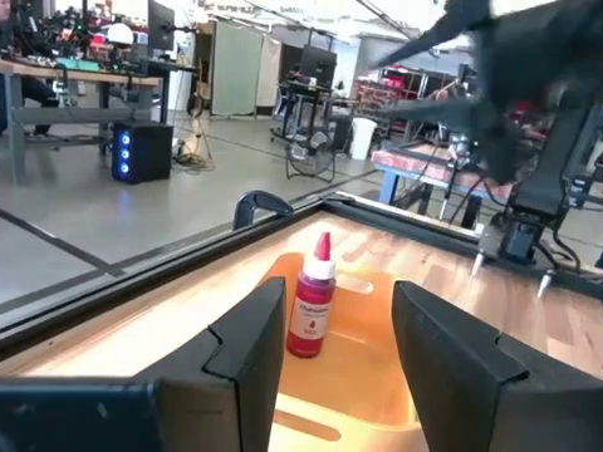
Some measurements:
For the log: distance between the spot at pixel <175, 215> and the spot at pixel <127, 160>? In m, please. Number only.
0.81
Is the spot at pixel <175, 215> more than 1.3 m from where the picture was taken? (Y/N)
Y
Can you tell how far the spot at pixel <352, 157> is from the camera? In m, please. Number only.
4.95
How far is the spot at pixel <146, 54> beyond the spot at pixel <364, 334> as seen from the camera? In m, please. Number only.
3.15
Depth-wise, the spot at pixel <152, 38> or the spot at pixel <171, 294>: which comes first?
spot at pixel <171, 294>
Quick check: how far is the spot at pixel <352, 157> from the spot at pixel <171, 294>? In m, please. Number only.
4.65
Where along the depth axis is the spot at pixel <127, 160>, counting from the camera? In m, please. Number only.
3.42
